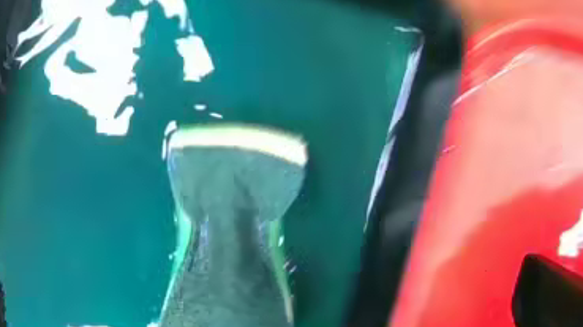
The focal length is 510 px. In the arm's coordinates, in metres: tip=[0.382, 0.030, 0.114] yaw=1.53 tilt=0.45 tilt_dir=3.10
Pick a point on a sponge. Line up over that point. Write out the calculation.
Sponge: pixel (236, 163)
Spot straight below the gripper: (257, 188)
Gap right in the picture ~ -0.008 m
Gap up in the picture ~ 0.010 m
Picture right, in the arm's axes = (cos(yaw), sin(yaw)) = (cos(1.53), sin(1.53)) = (0.041, 0.999)
Picture up, in the arm's axes = (-sin(yaw), cos(yaw)) = (-0.999, 0.041)
Move = gap right * picture right + gap up * picture up = -0.008 * (0.041, 0.999) + 0.010 * (-0.999, 0.041) = (-0.010, -0.008) m
Goal = tip + move = (0.382, 0.030) + (-0.010, -0.008) = (0.372, 0.022) m
Length of the move = sqrt((-0.010)**2 + (-0.008)**2) = 0.013 m
Already lined up (within 0.02 m)? 0.013 < 0.02, so yes
